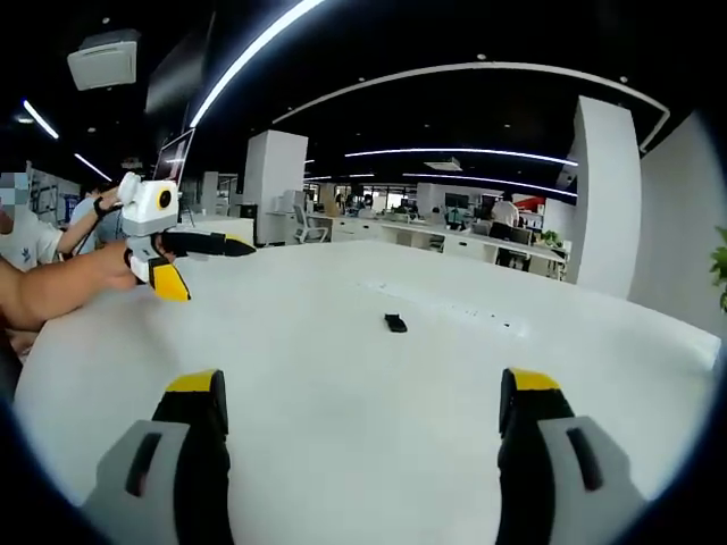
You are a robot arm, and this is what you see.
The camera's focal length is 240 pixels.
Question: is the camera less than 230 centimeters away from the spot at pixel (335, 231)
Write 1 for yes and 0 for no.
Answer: 0

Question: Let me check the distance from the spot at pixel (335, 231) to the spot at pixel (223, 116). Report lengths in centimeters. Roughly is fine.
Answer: 338 centimeters

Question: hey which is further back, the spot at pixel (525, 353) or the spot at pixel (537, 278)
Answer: the spot at pixel (537, 278)

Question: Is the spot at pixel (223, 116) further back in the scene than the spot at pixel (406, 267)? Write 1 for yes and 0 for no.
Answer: 1

